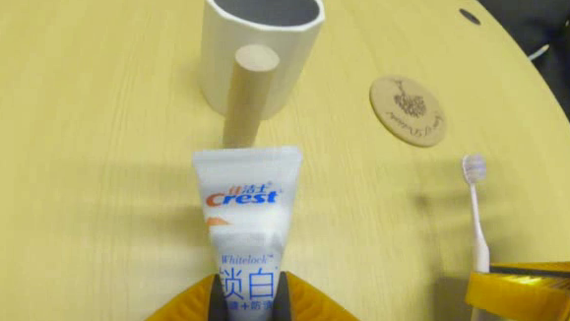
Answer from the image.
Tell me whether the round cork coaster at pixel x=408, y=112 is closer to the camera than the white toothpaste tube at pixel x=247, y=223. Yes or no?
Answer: No
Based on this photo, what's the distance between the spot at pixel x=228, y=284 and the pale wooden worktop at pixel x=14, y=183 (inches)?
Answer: 7.5 inches
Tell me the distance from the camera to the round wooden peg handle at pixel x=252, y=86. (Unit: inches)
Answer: 6.4 inches
